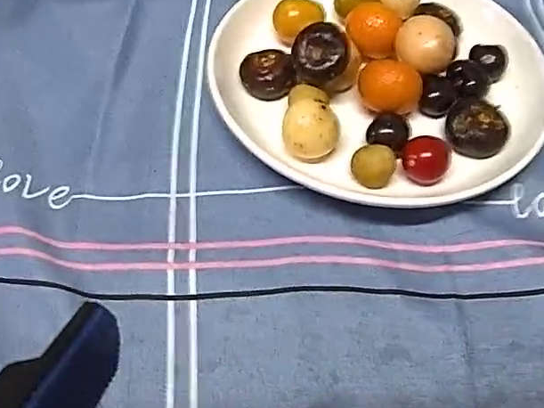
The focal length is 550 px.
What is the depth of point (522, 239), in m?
0.338
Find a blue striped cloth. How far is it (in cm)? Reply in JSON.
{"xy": [27, 119], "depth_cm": 37.2}
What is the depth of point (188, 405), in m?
0.266
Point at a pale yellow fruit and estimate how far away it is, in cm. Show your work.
Pixel: (312, 130)
Edges: (311, 99), (311, 161)
Apparent size = 161 - 99 = 62 px
Physical size ≈ 3.9 cm
Depth = focal length · physical size / apparent size = 550 · 3.9 / 62 = 34.6 cm
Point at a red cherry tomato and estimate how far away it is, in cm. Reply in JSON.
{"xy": [425, 159], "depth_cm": 34.1}
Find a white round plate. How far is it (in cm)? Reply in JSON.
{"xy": [516, 155], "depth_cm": 35.6}
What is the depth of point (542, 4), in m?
0.484
